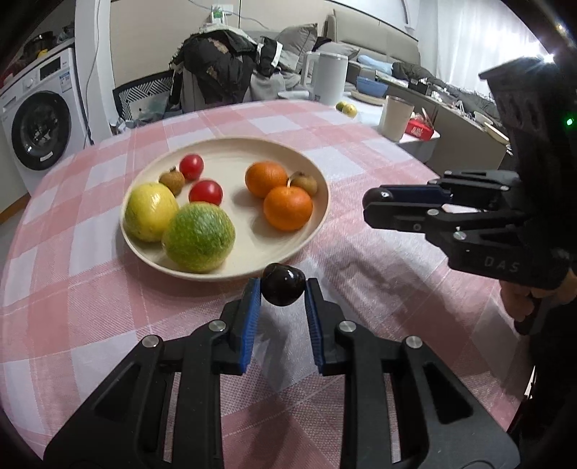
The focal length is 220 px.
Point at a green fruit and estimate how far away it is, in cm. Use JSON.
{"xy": [198, 241], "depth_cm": 14.7}
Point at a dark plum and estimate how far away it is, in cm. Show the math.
Position in the image: (283, 284)
Edges: (275, 305), (289, 265)
Size in pixels = √((289 - 275)² + (305 - 265)²) = 42 px
Physical size ≈ 2.5 cm
Depth = focal length · physical size / size in pixels = 220 · 2.5 / 42 = 13.1 cm
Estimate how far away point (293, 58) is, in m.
1.32
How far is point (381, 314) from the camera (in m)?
0.16
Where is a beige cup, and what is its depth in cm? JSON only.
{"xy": [396, 117], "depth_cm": 63.2}
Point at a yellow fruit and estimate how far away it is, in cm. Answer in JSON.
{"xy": [150, 211], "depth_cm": 16.3}
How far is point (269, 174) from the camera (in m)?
0.22
